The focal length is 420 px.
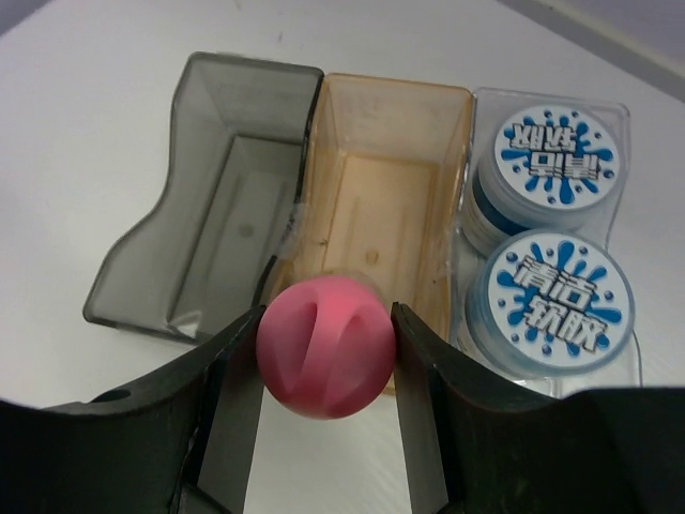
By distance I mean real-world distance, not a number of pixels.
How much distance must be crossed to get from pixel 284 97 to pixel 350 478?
21.2cm

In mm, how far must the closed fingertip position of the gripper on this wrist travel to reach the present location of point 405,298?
109

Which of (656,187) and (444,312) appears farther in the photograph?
(656,187)

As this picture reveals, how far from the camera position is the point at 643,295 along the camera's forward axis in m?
0.248

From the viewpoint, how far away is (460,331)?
0.654 feet

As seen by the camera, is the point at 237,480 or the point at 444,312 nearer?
the point at 237,480

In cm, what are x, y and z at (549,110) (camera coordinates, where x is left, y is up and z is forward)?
(-10.2, 7.4, 20.8)

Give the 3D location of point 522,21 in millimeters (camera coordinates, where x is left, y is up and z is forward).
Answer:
(-138, 184, 324)

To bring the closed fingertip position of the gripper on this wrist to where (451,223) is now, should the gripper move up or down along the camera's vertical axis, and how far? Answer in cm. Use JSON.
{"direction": "up", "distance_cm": 3.8}

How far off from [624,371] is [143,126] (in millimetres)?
348

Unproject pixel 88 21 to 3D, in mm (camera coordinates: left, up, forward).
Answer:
(211, 196, 343)

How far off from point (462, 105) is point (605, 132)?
0.226 ft

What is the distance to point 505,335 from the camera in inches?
6.73

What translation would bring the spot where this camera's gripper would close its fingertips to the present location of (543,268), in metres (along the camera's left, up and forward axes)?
(-0.090, 0.016, 0.031)

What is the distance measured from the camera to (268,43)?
12.84 inches

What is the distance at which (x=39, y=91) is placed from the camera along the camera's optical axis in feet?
1.055

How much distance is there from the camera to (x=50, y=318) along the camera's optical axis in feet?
0.851

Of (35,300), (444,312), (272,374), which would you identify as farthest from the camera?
(35,300)

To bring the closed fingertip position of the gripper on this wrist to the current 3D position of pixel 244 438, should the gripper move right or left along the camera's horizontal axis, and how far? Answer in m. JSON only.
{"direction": "left", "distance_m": 0.021}

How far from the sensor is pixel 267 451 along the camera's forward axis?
0.748ft

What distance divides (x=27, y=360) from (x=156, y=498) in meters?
0.248

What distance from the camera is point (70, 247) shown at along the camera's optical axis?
0.901 feet

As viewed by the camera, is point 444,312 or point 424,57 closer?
point 444,312

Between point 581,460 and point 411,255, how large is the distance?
22.5 cm

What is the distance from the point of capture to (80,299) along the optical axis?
263mm

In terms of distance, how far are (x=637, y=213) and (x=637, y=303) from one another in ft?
0.198

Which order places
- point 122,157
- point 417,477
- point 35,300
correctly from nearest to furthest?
point 417,477 < point 35,300 < point 122,157
